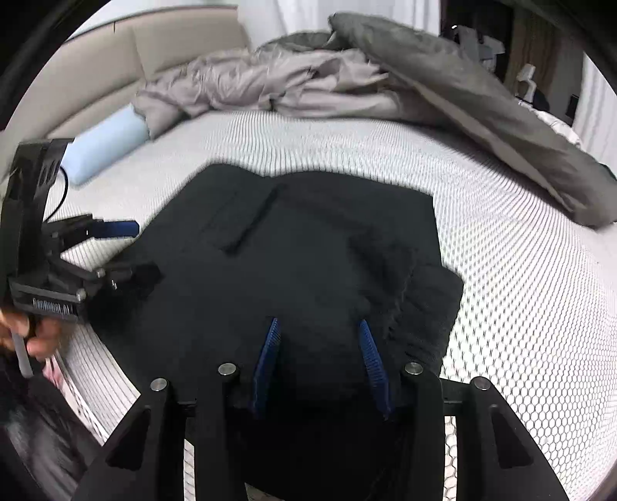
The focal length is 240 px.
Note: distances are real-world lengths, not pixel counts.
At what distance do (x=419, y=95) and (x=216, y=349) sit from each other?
2.166 feet

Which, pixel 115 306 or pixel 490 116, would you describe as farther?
pixel 490 116

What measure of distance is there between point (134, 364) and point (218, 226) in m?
0.149

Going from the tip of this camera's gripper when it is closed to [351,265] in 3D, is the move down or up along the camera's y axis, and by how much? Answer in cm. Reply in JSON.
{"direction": "up", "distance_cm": 3.5}

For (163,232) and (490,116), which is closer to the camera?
(163,232)

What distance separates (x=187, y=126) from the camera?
23.50 inches

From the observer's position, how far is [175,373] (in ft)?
0.438

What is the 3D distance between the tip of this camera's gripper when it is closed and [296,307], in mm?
34

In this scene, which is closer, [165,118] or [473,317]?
[473,317]

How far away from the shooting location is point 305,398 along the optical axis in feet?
0.400

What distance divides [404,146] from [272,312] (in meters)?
0.430

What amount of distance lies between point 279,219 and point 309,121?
45.1 cm

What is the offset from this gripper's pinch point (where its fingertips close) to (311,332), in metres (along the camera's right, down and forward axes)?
(-0.005, 0.007, 0.017)

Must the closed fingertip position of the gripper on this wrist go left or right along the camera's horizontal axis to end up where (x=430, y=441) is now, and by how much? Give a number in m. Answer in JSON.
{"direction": "right", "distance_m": 0.027}

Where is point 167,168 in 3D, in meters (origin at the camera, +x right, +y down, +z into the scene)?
(-0.312, -0.199, 0.392)

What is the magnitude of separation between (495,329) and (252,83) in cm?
78.8

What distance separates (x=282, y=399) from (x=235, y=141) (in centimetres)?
51.1

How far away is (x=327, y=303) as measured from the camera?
0.522ft

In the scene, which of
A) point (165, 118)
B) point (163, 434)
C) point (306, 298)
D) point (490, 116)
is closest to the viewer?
point (163, 434)

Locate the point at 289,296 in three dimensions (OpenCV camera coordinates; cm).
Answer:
(-1.9, 2.2, 16.5)

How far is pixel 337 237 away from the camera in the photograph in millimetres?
196

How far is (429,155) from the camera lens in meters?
0.388

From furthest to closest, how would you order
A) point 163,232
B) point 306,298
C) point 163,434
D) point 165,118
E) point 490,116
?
point 165,118 > point 490,116 > point 163,232 > point 306,298 > point 163,434

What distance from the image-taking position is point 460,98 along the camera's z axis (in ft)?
1.066

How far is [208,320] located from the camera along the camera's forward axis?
6.21 inches

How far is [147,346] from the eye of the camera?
0.144 m

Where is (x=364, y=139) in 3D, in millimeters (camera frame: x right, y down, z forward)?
(100, -260, 437)
